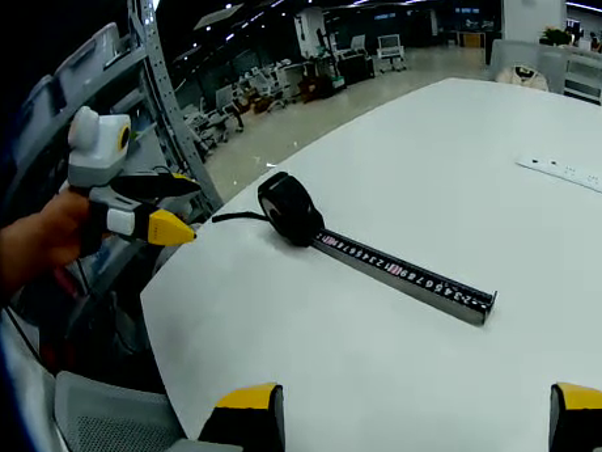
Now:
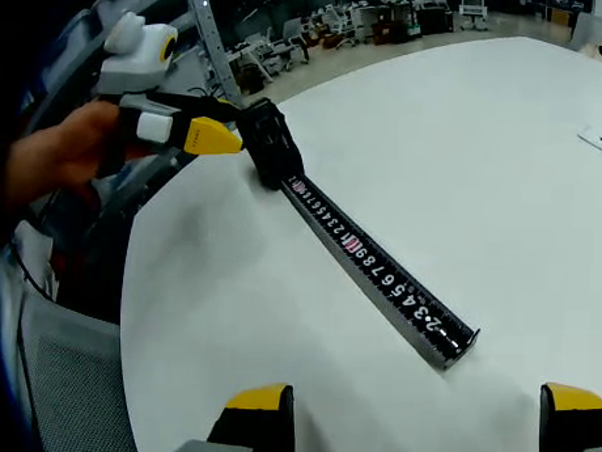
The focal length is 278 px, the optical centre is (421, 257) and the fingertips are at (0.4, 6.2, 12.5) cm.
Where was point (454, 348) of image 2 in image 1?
[483, 307]
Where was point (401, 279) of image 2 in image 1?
[438, 281]
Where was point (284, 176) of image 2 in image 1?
[312, 234]
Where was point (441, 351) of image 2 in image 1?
[476, 310]
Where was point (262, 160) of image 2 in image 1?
[287, 226]
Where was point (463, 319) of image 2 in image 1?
[485, 291]
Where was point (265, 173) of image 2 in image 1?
[293, 236]
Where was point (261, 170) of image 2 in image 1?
[287, 234]
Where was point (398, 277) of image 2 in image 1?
[436, 280]
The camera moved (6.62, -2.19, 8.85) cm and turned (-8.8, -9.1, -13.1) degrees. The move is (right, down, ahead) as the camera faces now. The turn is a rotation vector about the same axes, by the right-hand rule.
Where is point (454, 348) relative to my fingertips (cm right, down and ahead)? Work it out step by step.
Match in image 1: (483, 307)
Lens distortion: small
Without the rotation = (483, 307) rotated by (8.8, 9.1, 13.1) degrees = (521, 283)
Disparity in x = 521 - 454 = 67 px
Pixels from centre = 521 - 421 = 100 px
Depth = (focal length · move right - pixels from centre · move ahead) / disparity = (278 · 6.62 - 100 · 8.85) / 67 = (1840.36 - 885) / 67 = 955.36 / 67 = 14.3 cm
Right of the camera ≈ 1.8 cm
Down from the camera ≈ 4.9 cm
Offset = (right, down, depth) - fingertips = (1.8, 4.9, 14.3) - (0.4, 6.2, 12.5) = (1.4, -1.3, 1.8) cm
Would the fingertips close on that exact spot? no
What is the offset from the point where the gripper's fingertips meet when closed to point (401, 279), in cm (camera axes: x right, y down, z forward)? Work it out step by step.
Match in image 1: (438, 281)
Lens distortion: small
Without the rotation = (438, 281) rotated by (8.8, 9.1, 13.1) degrees = (482, 247)
Disparity in x = 482 - 401 = 81 px
Pixels from centre = 482 - 421 = 61 px
Depth = (focal length · move right - pixels from centre · move ahead) / disparity = (278 · 6.62 - 61 · 8.85) / 81 = (1840.36 - 539.85) / 81 = 1300.51 / 81 = 16.1 cm
Right of the camera = (x - centre x) · depth / focal length = (401 - 421) · 16.1 / 278 = -1.2 cm
Down from the camera = (y - centre y) · depth / focal length = (279 - 257) · 16.1 / 278 = 1.3 cm
Offset = (right, down, depth) - fingertips = (-1.2, 1.3, 16.1) - (0.4, 6.2, 12.5) = (-1.6, -4.9, 3.6) cm
Would the fingertips close on that exact spot? no
